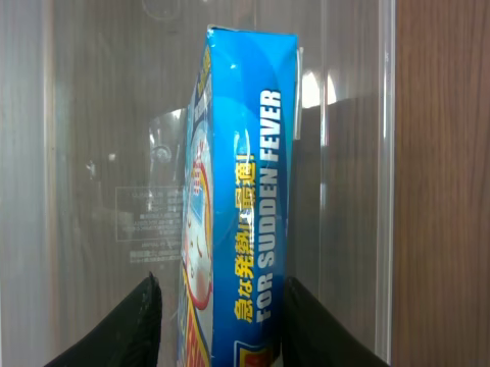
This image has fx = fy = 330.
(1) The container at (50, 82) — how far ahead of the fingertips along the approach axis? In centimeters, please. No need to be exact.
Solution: Estimated 10 cm.
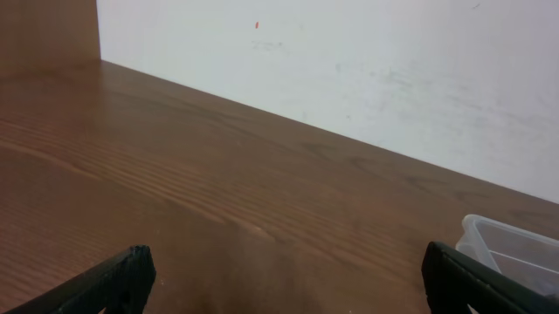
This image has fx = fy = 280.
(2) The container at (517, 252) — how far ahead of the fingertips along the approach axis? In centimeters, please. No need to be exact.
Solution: Estimated 14 cm.
